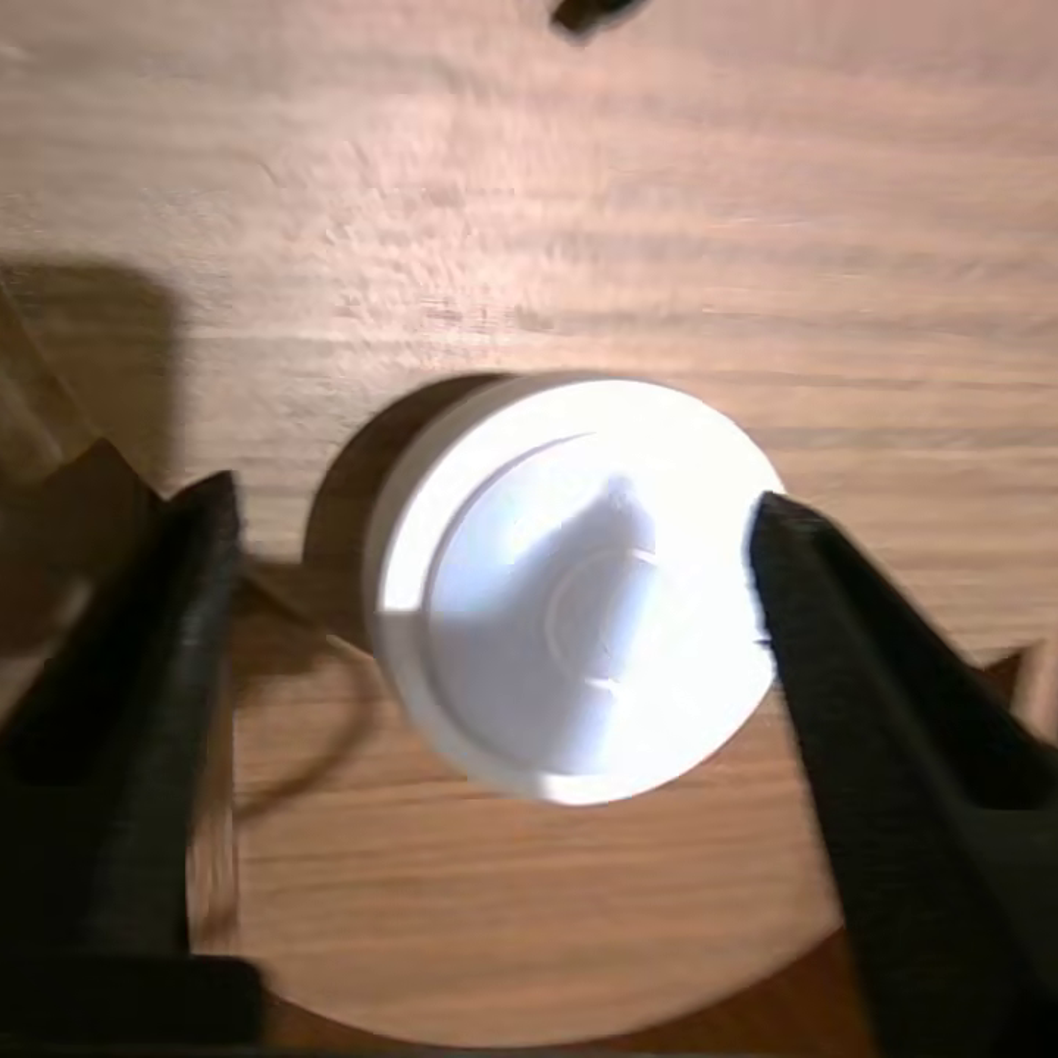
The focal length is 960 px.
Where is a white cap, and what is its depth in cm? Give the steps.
Location: (573, 656)
Endpoints: (562, 802), (579, 376)
Apparent size = sqrt((579 - 562)^2 + (802 - 376)^2) = 426 px
True size: about 7.5 cm
Distance from the camera = focal length * true size / apparent size = 960 * 7.5 / 426 = 16.9 cm
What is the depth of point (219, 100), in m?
0.203
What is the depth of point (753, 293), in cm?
20.7
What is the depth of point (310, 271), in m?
0.212
